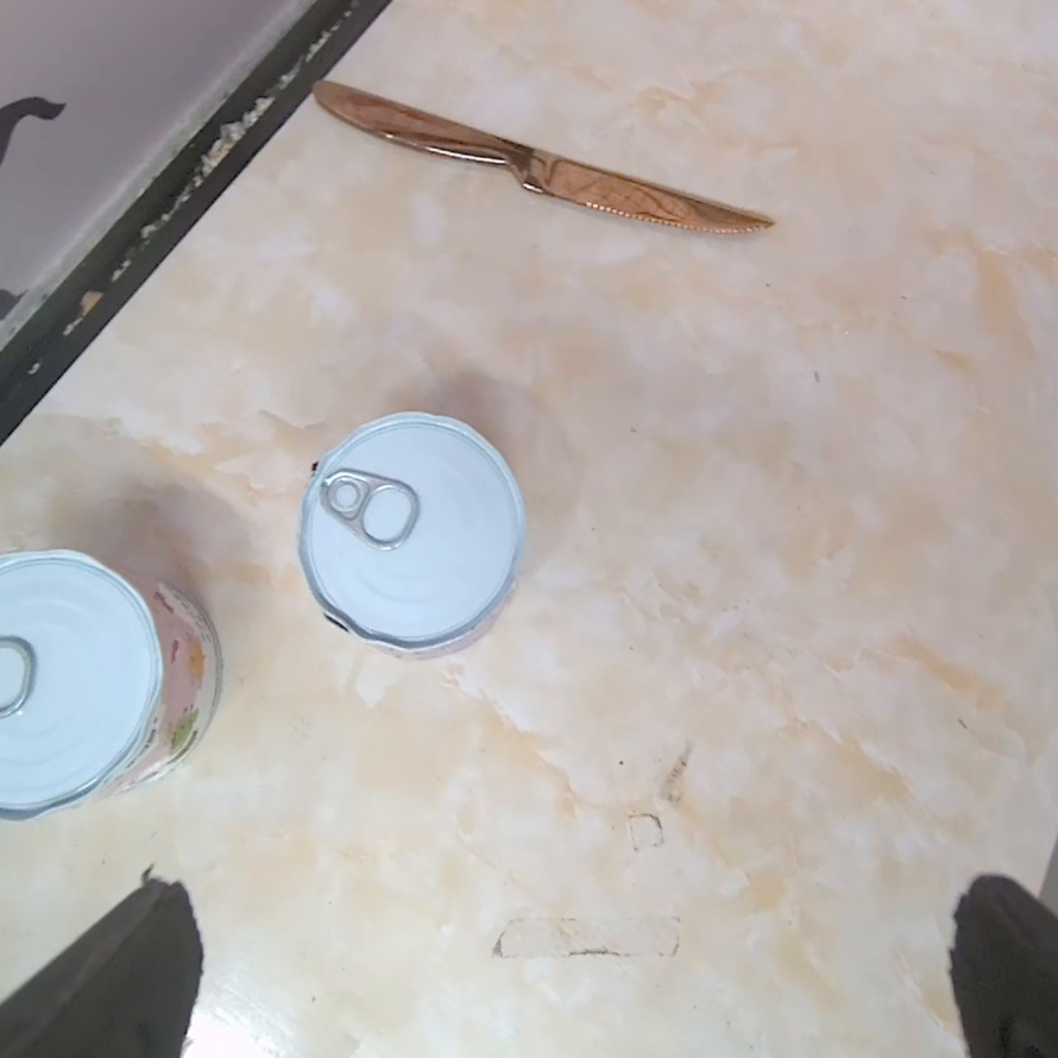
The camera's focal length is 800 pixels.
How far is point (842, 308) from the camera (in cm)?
37.0
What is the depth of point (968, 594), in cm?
34.3
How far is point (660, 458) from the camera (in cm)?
34.2
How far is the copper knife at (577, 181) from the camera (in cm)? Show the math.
Actual span: about 20.1 cm
Edges: (316, 100), (740, 232)
Span in pixels = sqrt((740 - 316)^2 + (232 - 100)^2) = 444 px
Depth = focal length * actual span / span in pixels = 800 * 20.1 / 444 = 36.2 cm
